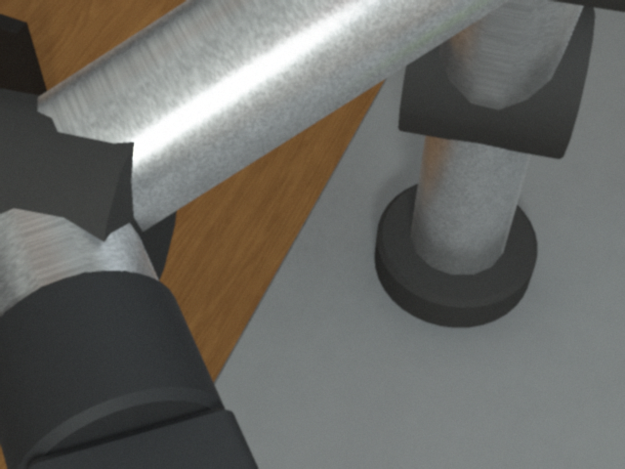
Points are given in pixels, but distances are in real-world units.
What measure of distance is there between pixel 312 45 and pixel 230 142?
4.8cm

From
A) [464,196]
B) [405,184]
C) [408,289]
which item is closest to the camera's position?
[464,196]

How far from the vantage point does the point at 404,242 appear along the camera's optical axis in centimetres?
69.5

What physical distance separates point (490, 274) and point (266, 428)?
0.623ft

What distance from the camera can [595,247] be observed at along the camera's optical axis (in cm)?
73.8

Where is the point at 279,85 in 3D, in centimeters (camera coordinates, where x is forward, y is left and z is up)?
(35.9, 1.2, 5.5)

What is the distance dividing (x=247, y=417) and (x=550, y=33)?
0.336m

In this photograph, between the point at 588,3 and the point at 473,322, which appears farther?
the point at 473,322

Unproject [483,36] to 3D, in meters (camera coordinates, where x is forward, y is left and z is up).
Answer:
(0.450, -0.080, 0.092)

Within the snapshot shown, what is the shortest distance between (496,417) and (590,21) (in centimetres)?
27.1

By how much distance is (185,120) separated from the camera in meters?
0.359

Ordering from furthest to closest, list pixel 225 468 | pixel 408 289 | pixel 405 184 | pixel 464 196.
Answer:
1. pixel 405 184
2. pixel 408 289
3. pixel 464 196
4. pixel 225 468

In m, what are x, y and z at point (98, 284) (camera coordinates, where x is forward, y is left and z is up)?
(0.327, 0.073, -0.017)

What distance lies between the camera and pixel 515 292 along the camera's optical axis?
0.676 m

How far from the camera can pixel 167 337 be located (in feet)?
1.064

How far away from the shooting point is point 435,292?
0.670 m

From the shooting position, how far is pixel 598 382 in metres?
0.668

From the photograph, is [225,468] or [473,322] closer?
[225,468]

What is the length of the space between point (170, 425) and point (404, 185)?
1.601 feet

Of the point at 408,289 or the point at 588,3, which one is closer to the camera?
the point at 588,3

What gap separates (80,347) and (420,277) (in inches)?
15.63

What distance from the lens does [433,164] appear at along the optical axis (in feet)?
2.003

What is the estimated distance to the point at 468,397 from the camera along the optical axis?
66.0 centimetres
